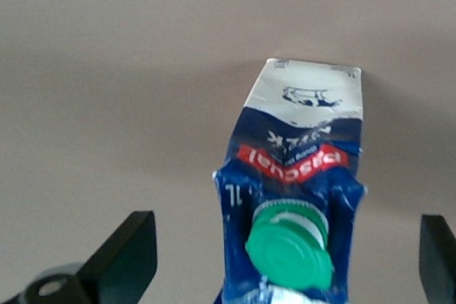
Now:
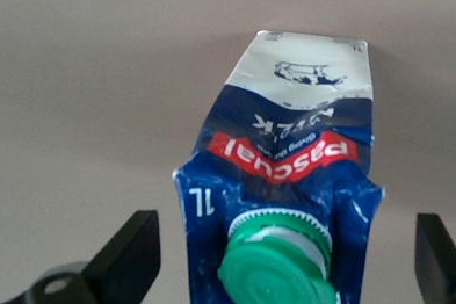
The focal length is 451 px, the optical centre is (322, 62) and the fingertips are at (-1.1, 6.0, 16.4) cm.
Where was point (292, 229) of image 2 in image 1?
[300, 214]
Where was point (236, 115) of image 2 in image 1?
[254, 131]
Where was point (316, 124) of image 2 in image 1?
[316, 139]
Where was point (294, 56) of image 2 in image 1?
[298, 82]
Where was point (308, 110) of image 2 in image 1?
[310, 128]
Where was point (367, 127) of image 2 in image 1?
[356, 141]
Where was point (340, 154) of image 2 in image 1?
[335, 162]
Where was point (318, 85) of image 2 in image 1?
[318, 107]
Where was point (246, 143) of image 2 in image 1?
[263, 153]
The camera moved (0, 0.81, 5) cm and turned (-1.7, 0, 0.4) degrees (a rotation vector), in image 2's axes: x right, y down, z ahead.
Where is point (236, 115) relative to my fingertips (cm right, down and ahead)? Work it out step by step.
Same point in image 1: (254, 131)
Lens distortion: small
Without the rotation = (254, 131) rotated by (1.7, 0, -0.4) degrees = (255, 118)
Shift in x = 255 - 236 = 19 px
Pixels from centre = 255 - 322 = -67 px
Depth = (focal length * move right - pixels from centre * move ahead) / shift = (451 * 0 - (-67) * 5) / 19 = (0 - (-335)) / 19 = 335 / 19 = 17.6 cm
Right of the camera = (x - centre x) * depth / focal length = (236 - 322) * 17.6 / 451 = -3.4 cm
Down from the camera = (y - centre y) * depth / focal length = (115 - 62) * 17.6 / 451 = 2.1 cm
From the fingertips = (right, down, depth) - fingertips = (-3.4, 2.1, 17.6) - (-1.1, 6.0, 16.4) = (-2.3, -3.9, 1.2) cm
Between the fingers? no
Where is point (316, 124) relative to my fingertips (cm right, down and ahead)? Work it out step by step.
Same point in image 1: (316, 139)
Lens distortion: small
Without the rotation = (316, 139) rotated by (1.7, 0, -0.4) degrees = (317, 125)
Shift in x = 317 - 316 = 1 px, too small to triangulate
Depth by eye: about 17.3 cm
Right of the camera = (x - centre x) * depth / focal length = (316 - 322) * 17.3 / 451 = -0.2 cm
Down from the camera = (y - centre y) * depth / focal length = (124 - 62) * 17.3 / 451 = 2.4 cm
From the fingertips = (right, down, depth) - fingertips = (-0.2, 2.4, 17.3) - (-1.1, 6.0, 16.4) = (0.9, -3.6, 0.9) cm
Between the fingers? no
